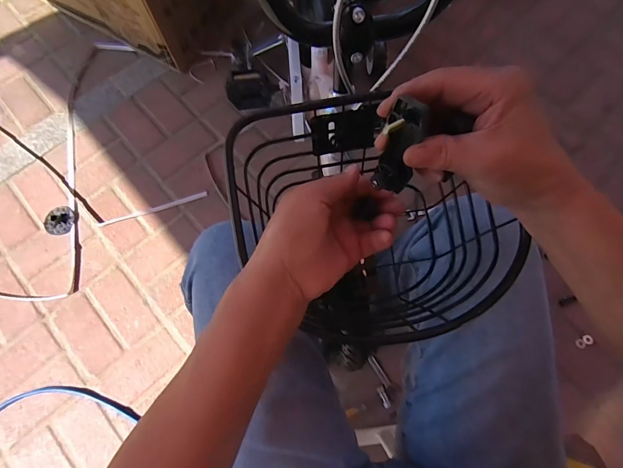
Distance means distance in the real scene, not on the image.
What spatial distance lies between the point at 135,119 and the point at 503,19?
119.0cm

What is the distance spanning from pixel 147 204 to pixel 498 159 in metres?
0.91

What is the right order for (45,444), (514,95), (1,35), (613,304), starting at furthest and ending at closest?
(1,35), (45,444), (613,304), (514,95)

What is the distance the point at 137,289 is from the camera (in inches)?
34.34

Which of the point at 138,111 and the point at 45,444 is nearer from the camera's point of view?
the point at 45,444

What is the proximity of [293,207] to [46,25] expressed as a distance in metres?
1.35

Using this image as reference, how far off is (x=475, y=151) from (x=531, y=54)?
1128mm

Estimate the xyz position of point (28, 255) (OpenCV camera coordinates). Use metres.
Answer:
(-0.718, 0.056, 0.881)

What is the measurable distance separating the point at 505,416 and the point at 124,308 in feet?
2.70

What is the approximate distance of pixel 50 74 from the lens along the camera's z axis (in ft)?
3.40

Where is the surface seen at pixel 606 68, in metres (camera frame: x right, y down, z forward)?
(0.900, -0.504, 1.060)

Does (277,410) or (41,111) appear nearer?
(277,410)

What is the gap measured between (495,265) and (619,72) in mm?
1201

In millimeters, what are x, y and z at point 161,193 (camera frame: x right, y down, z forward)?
(-404, -108, 937)

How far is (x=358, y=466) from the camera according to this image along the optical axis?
386mm

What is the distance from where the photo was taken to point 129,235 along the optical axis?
0.90 meters

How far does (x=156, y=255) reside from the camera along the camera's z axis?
2.920 feet

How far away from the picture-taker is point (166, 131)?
987 mm

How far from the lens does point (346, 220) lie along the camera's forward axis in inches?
11.36

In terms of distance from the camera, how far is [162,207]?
0.93 meters

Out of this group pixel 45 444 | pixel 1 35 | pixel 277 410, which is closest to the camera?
pixel 277 410

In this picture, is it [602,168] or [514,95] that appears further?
[602,168]

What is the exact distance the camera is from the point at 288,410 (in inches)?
14.04
